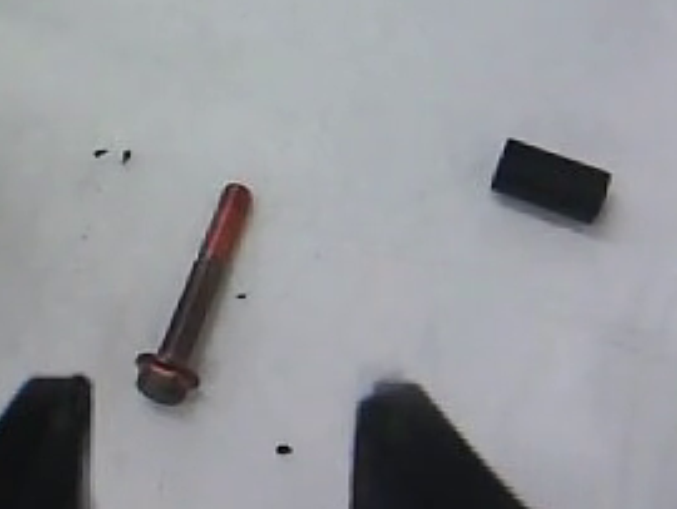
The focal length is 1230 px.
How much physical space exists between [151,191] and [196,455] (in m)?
0.088

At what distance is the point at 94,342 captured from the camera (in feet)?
1.267

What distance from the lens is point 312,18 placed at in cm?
42.8

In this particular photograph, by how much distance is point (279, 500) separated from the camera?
373 millimetres

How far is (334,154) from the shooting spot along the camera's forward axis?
41.1cm

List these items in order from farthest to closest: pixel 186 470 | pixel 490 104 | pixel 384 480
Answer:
pixel 490 104
pixel 186 470
pixel 384 480

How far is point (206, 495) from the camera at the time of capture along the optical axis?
14.66 inches

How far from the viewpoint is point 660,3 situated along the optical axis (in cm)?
43.5

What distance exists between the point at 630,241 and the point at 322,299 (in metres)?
0.100

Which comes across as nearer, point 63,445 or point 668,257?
point 63,445

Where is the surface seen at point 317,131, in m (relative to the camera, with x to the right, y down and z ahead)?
(-0.007, -0.041, 0.414)

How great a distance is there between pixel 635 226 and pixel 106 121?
0.177 m

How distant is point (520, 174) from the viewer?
1.312ft

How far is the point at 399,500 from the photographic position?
101 mm

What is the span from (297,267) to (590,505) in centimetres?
11.2

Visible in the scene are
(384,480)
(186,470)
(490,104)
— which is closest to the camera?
(384,480)

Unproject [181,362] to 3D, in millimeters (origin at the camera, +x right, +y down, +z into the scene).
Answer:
(-48, 33, 375)

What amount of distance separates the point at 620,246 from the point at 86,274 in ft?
0.562

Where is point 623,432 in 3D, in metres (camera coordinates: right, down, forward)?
(0.084, 0.052, 0.384)

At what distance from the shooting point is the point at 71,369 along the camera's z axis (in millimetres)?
383

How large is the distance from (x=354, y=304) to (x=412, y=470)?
29.2cm

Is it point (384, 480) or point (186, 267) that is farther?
point (186, 267)
